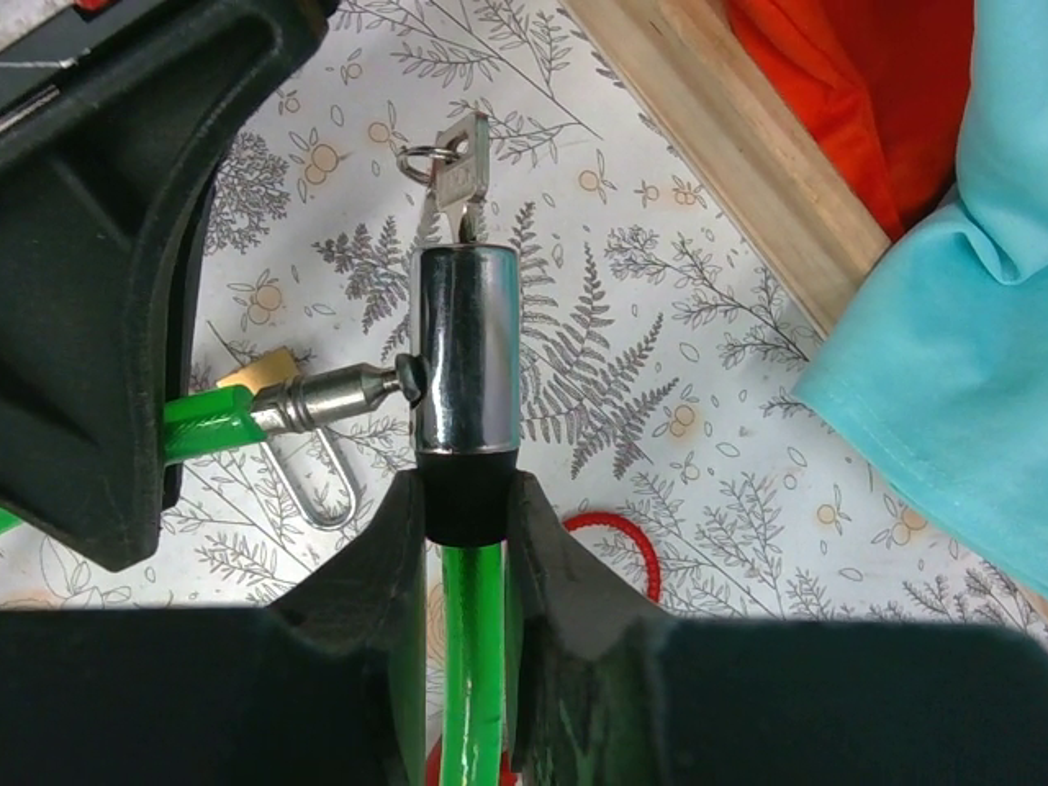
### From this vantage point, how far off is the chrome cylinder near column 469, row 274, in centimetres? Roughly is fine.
~13 centimetres

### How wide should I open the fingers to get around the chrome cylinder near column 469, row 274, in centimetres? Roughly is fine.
~2 centimetres

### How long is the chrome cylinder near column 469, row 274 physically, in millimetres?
~39 millimetres

